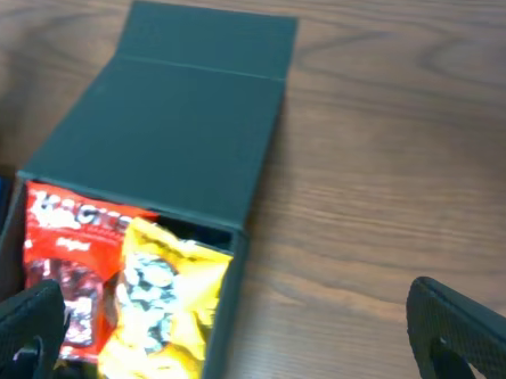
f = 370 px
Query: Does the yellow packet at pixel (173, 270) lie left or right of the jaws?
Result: left
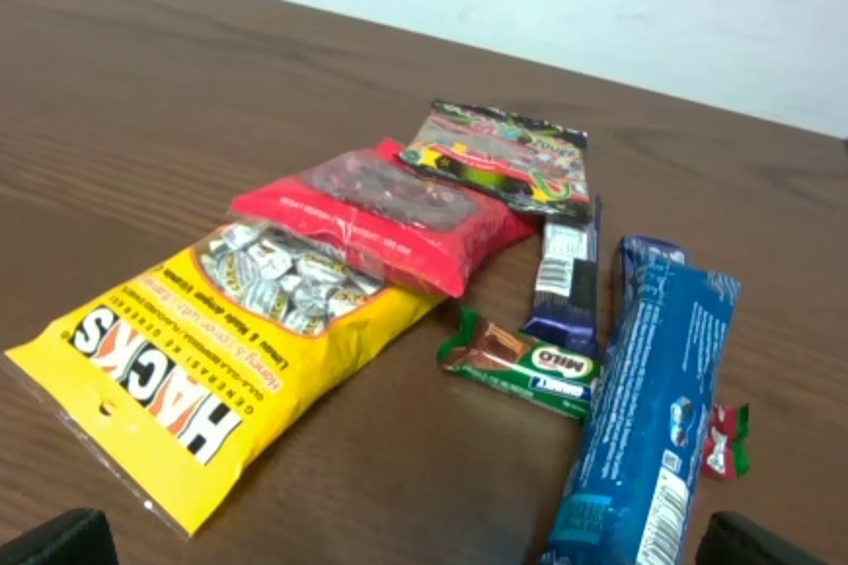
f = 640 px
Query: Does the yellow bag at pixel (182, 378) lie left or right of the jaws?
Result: left
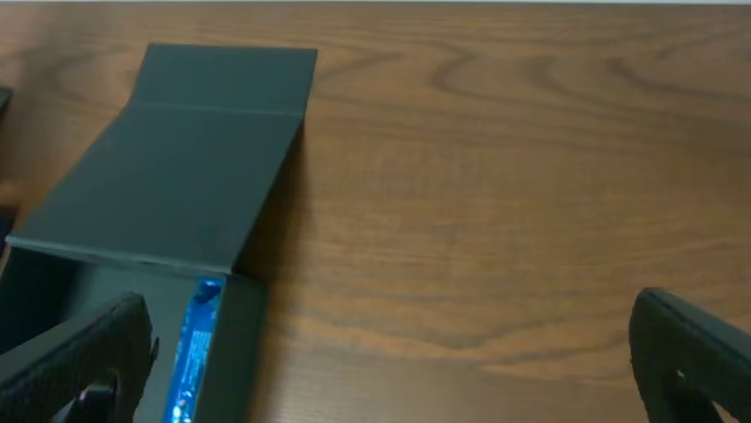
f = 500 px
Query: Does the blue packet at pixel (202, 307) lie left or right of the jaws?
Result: left
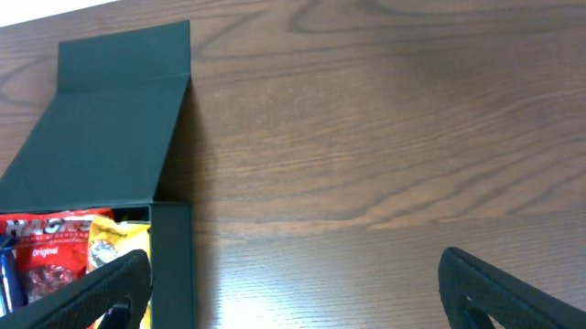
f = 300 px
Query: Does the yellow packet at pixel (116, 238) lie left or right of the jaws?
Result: left
